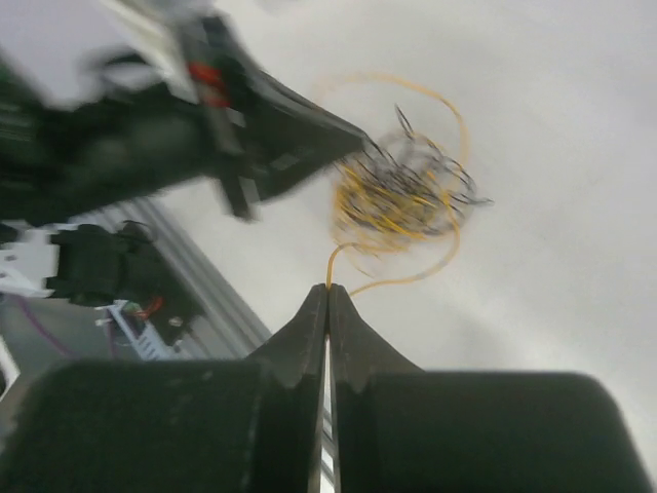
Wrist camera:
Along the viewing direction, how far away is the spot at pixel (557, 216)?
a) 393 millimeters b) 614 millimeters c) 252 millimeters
a
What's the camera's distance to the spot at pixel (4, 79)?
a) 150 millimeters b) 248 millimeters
a
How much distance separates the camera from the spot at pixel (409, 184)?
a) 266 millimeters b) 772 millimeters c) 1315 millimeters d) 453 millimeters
d
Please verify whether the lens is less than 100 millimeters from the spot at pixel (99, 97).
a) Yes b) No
b
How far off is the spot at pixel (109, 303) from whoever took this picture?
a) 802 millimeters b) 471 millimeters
b
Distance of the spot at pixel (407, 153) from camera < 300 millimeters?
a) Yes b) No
b
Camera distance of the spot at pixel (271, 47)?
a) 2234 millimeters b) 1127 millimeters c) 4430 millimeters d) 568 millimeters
d
